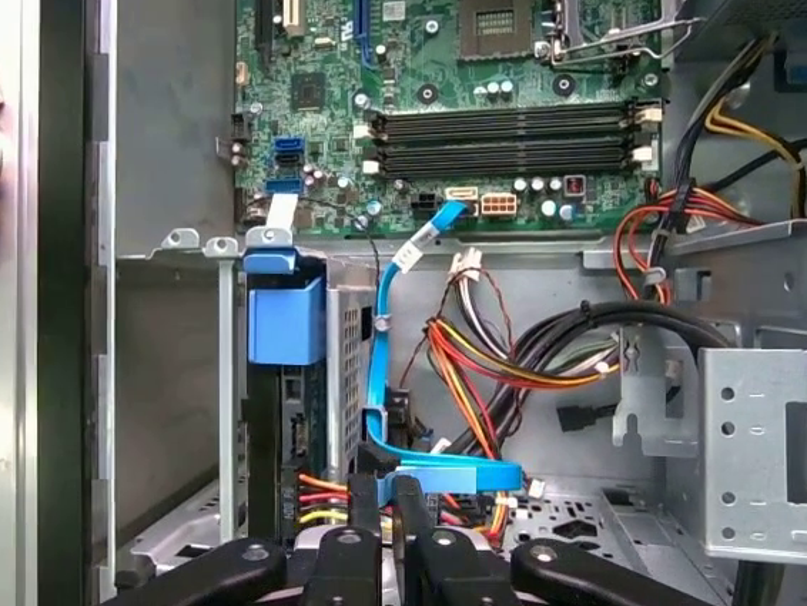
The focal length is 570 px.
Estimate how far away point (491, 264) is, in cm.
32.6
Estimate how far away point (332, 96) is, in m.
0.337
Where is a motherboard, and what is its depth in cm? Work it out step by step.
Location: (418, 73)
Opposite edges: (235, 84), (662, 84)
Size in pixels = 662 − 235 = 427 px
Real size ≈ 24.2 cm
Depth = focal length × real size ÷ size in pixels = 570 × 24.2 ÷ 427 = 32.3 cm
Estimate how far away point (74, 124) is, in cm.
19.6
